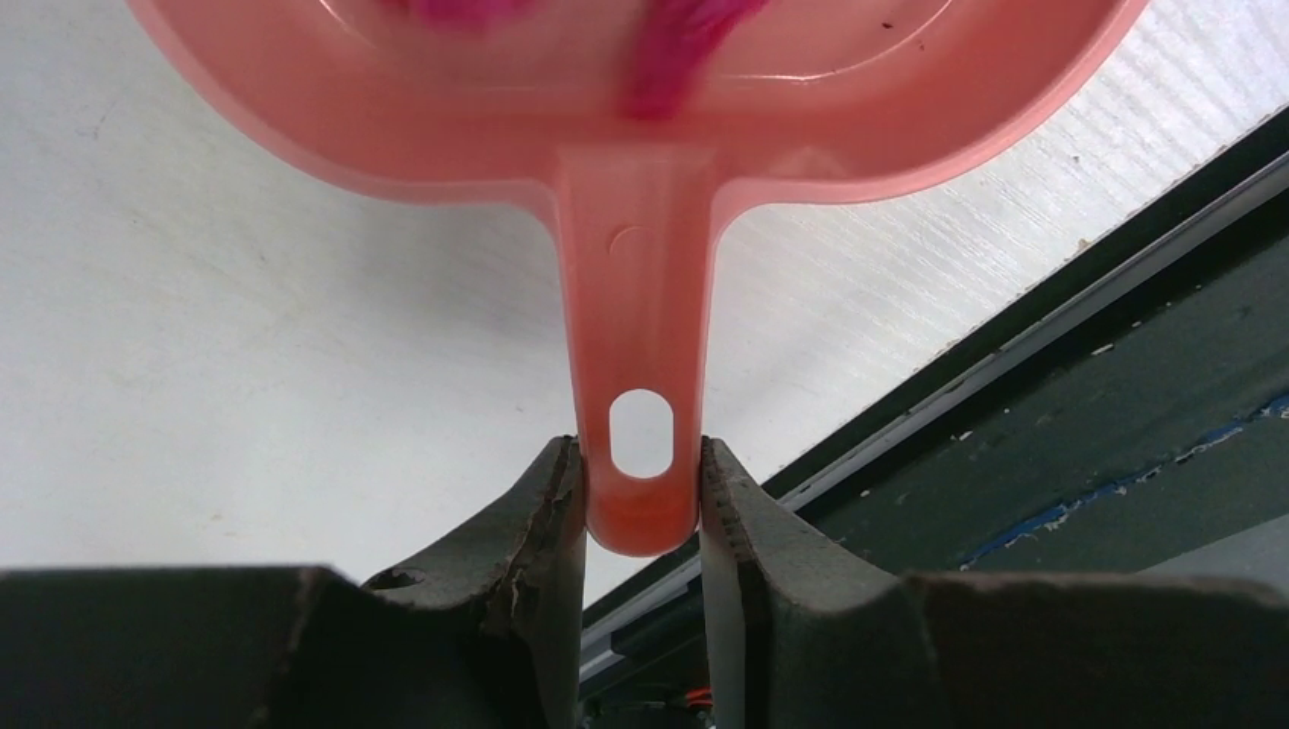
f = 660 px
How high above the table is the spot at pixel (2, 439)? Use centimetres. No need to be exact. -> 0cm
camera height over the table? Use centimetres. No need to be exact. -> 13cm
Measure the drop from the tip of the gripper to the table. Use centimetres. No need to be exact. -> 3cm
